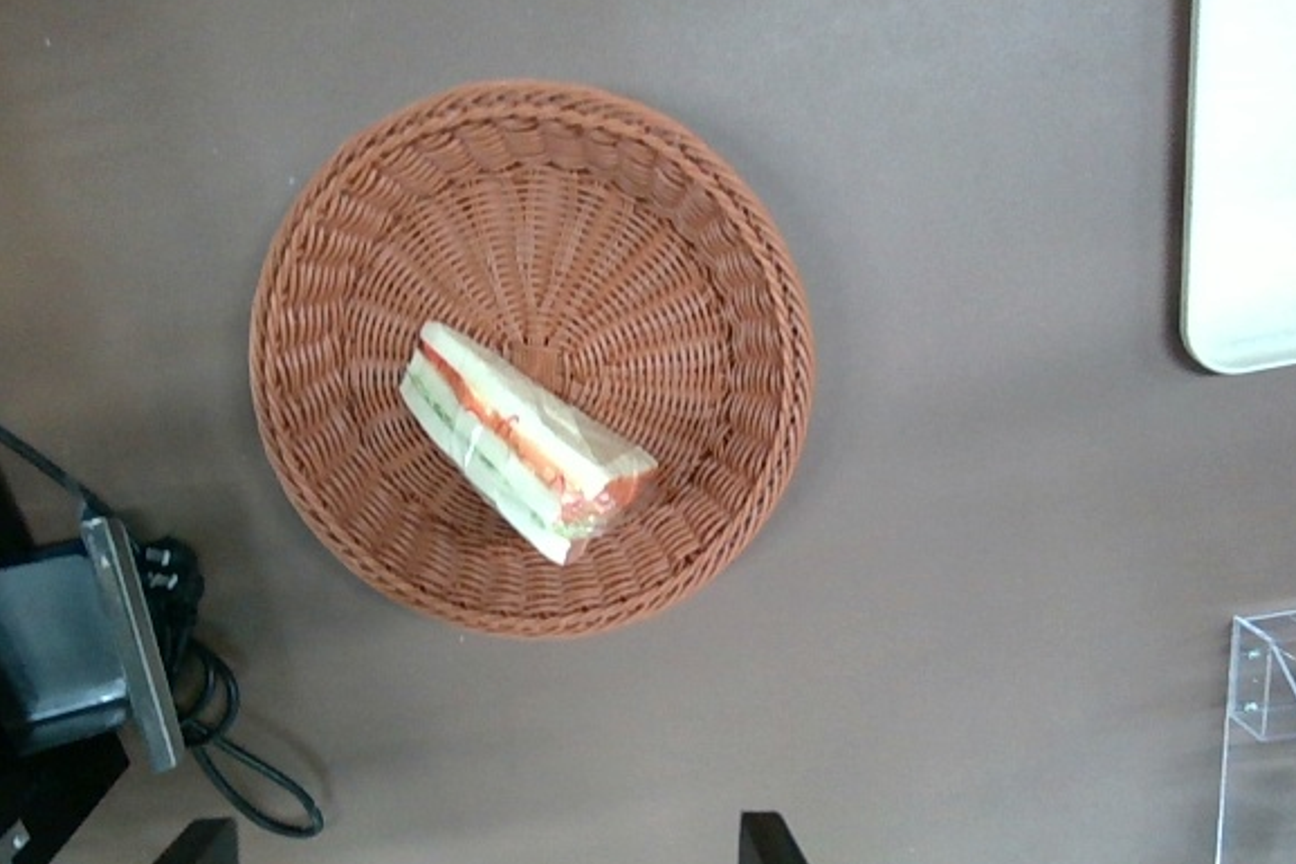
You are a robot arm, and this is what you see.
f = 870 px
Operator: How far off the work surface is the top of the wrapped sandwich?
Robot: Approx. 12.4 cm
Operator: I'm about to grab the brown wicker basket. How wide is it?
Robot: Approx. 28.9 cm
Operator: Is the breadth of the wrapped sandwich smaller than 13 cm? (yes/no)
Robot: Yes
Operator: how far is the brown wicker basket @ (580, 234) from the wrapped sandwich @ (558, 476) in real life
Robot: Approx. 14.5 cm
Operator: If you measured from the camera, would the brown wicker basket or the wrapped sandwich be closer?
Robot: The wrapped sandwich
